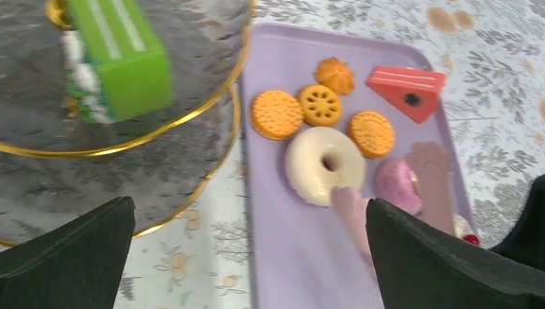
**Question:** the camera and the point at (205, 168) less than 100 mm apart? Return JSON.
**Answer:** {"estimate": false}

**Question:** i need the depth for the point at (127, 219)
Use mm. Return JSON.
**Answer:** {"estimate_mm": 144}

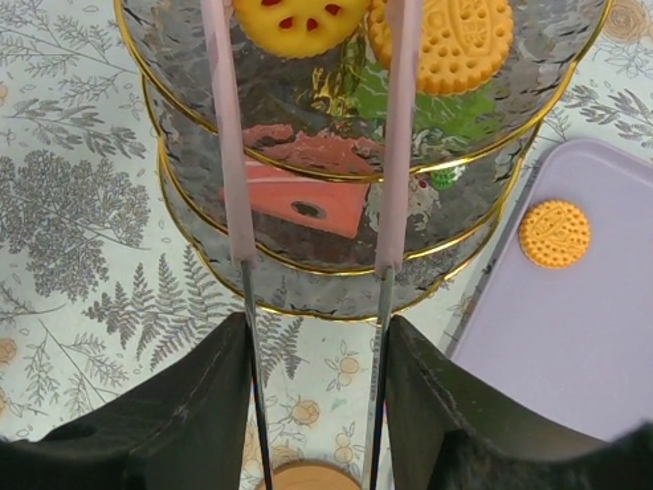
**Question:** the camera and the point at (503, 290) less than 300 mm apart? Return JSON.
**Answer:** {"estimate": false}

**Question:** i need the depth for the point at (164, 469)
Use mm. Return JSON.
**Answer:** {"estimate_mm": 64}

